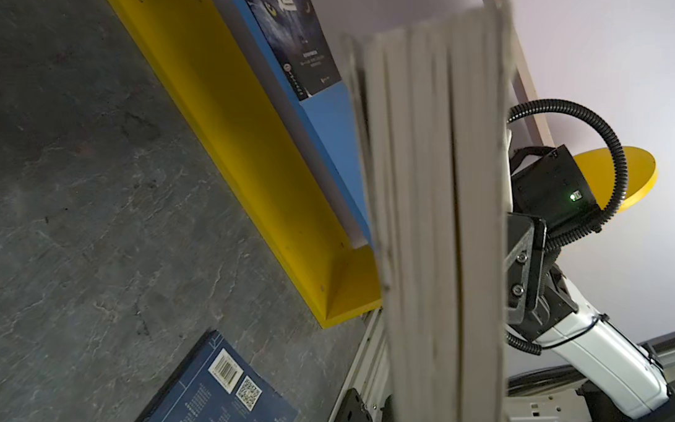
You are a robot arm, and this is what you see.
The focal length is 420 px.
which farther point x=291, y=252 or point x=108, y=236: point x=291, y=252
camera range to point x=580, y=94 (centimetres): 63.8
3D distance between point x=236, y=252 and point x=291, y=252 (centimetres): 10.0
